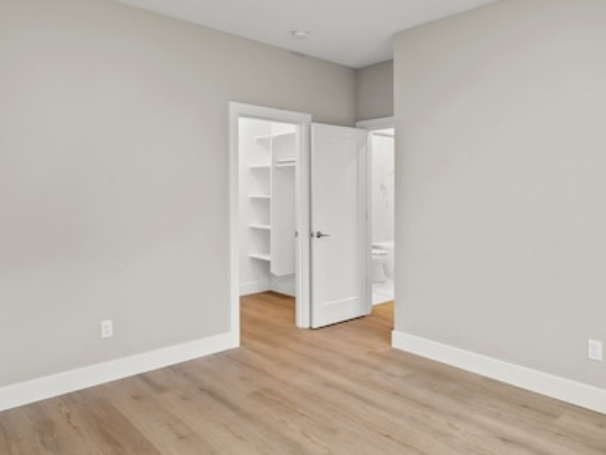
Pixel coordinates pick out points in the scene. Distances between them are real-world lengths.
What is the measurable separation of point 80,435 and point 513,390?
2740mm

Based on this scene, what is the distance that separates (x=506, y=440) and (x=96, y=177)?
3.08 m

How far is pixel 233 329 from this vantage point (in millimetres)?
4123

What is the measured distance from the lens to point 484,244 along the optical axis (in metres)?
3.40

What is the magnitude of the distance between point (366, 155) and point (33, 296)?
3.29 metres

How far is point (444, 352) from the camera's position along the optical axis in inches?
146

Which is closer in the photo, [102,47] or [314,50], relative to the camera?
[102,47]

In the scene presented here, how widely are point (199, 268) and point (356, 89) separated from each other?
2.63 m

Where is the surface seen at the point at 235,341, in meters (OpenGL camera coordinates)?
(-0.58, -0.98, -4.13)

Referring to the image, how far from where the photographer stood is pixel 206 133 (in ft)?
12.6

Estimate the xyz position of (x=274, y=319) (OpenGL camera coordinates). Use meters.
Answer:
(-0.30, -0.97, -5.02)

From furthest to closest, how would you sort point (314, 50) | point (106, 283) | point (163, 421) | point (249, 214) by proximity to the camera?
point (249, 214), point (314, 50), point (106, 283), point (163, 421)

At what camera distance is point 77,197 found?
127 inches

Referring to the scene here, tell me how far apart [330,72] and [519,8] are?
2081mm

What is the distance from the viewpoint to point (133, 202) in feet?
11.5

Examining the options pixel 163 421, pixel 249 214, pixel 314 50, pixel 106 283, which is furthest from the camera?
pixel 249 214

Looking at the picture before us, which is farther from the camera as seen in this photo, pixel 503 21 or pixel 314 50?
pixel 314 50

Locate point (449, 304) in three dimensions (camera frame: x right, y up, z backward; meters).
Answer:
(1.17, -0.60, -3.68)

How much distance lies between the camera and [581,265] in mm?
2906

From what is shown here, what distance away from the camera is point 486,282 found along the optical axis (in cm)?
341

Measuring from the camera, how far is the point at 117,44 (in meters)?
3.33

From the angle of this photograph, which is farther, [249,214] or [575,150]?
[249,214]

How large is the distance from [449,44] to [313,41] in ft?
4.05
